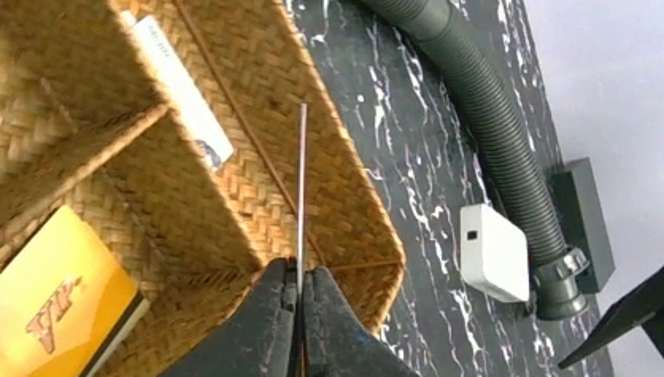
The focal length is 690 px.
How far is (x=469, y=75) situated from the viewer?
0.615 meters

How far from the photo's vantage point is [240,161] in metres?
0.385

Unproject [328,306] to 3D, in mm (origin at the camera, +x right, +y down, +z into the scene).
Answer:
(-1, 19, 111)

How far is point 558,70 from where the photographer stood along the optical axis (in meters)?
0.931

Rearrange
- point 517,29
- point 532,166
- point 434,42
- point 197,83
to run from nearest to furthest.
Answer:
point 197,83
point 434,42
point 532,166
point 517,29

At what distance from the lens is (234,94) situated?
1.258 ft

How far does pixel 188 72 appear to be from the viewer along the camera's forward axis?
36.2 centimetres

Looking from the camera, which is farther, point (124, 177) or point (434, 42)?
point (434, 42)

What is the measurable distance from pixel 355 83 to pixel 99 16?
27.5 centimetres

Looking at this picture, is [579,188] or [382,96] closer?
[382,96]

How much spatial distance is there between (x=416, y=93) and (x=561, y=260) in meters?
0.235

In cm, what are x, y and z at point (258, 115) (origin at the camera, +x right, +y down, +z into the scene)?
(-4.2, -4.1, 38.7)

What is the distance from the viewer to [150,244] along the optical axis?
32.6 cm

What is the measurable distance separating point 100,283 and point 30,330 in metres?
0.039

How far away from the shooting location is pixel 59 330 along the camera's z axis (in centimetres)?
27.7

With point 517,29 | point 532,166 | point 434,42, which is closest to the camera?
point 434,42

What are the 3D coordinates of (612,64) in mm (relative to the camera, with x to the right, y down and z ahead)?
(360, -159, 893)

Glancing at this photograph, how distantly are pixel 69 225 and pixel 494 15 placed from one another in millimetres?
632

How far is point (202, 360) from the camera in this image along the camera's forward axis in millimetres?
88

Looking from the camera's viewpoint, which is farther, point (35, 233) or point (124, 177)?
point (124, 177)

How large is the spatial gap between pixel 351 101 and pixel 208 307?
24.9 centimetres

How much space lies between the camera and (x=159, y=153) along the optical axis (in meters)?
0.287

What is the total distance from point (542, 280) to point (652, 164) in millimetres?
313
